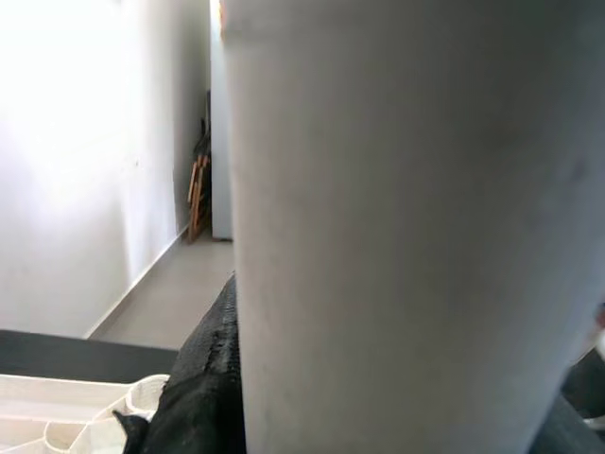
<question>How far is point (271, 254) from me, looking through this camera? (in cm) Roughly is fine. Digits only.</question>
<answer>6</answer>
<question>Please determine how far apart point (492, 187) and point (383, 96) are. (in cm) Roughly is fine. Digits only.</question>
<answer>2</answer>
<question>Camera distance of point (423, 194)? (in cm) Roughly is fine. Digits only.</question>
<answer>5</answer>
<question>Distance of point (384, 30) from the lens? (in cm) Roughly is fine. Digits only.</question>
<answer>5</answer>
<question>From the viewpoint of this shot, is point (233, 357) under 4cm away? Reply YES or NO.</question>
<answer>NO</answer>
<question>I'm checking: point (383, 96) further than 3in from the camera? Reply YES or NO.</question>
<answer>NO</answer>
